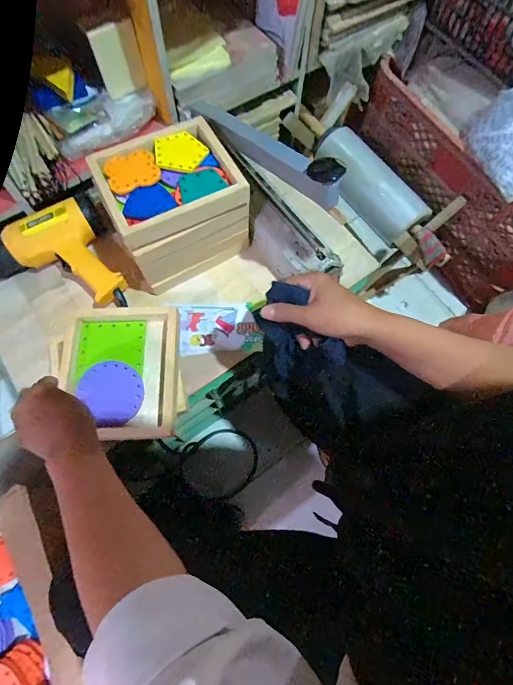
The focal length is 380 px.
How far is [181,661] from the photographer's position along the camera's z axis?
0.224 m

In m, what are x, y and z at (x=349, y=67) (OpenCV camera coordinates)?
(0.199, -0.590, 0.811)

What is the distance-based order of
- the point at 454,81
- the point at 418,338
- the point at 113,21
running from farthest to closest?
1. the point at 454,81
2. the point at 113,21
3. the point at 418,338

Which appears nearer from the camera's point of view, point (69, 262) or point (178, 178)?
point (178, 178)

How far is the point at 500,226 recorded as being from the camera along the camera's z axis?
2.659ft

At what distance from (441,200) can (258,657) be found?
0.969 metres

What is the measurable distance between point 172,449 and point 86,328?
0.386 m

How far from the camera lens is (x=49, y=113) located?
2.029ft

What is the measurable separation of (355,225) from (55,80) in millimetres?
720

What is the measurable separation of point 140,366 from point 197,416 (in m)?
0.341

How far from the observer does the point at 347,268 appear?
675mm

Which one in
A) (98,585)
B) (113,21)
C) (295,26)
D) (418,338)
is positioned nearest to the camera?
(98,585)

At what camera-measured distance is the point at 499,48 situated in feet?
2.443

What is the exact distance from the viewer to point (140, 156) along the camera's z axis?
54.5cm

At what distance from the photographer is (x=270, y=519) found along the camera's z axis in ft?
2.730

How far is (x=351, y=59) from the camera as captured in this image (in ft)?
2.614

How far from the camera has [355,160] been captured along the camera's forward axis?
831 mm

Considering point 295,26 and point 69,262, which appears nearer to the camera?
point 69,262

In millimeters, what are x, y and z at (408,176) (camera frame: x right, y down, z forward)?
(385, -421, 953)

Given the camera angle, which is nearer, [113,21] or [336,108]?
[113,21]

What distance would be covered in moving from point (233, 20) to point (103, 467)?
2.560 ft

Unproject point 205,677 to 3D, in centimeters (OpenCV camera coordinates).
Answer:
(-2.7, 17.7, 19.9)

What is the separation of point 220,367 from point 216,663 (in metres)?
0.409
